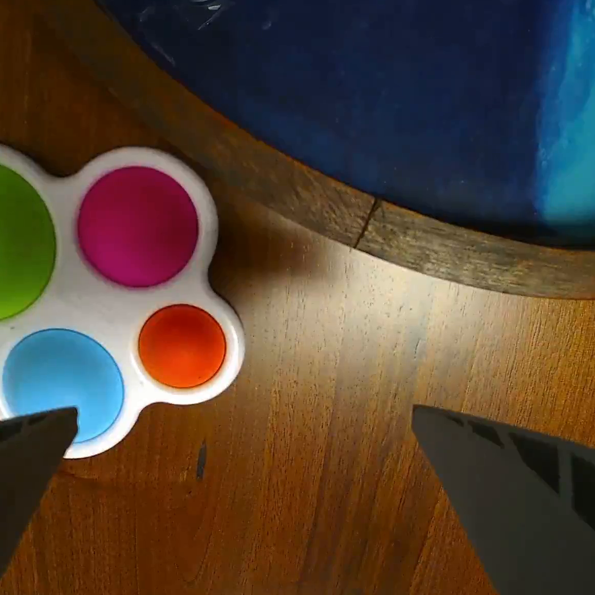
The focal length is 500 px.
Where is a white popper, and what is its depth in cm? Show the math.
Pixel: (63, 297)
Edge pixels: (50, 174), (91, 457)
Size in pixels = √((91 − 50)² + (457 − 174)²) = 286 px
Physical size ≈ 11.0 cm
Depth = focal length × physical size ÷ size in pixels = 500 × 11.0 ÷ 286 = 19.2 cm
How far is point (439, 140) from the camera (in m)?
0.167
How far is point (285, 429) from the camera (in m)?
0.202
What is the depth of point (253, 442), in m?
0.203
